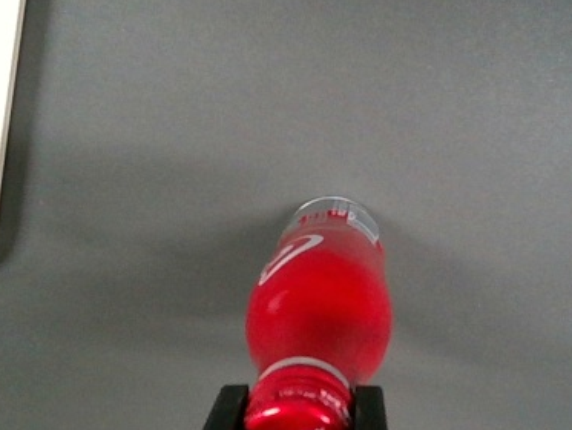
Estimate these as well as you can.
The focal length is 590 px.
**Locate the coke bottle and estimate the distance from the camera (millimeters).**
(318, 307), 180 mm

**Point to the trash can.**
I don't see the trash can anywhere in the frame.

